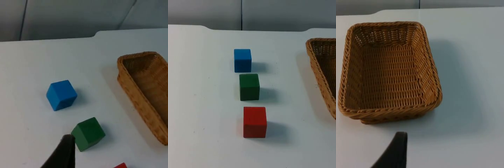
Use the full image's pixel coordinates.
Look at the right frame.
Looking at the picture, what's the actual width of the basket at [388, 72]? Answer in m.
Close to 0.198m.
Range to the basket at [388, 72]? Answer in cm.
The depth is 53.4cm.
